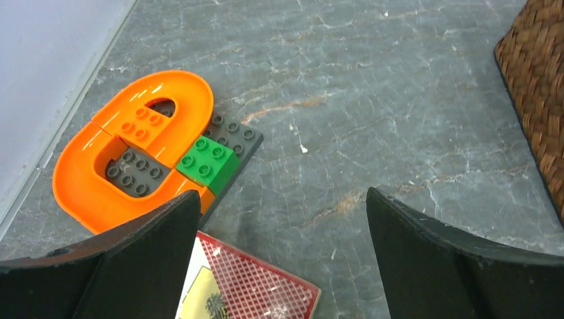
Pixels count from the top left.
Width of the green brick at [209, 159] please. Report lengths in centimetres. about 3.6 centimetres
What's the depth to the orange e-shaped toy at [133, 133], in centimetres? about 22.1 centimetres
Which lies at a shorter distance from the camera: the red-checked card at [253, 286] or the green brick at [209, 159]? the red-checked card
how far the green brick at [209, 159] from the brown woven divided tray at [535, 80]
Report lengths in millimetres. about 244 millimetres
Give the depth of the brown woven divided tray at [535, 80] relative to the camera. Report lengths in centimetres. about 20.7 centimetres
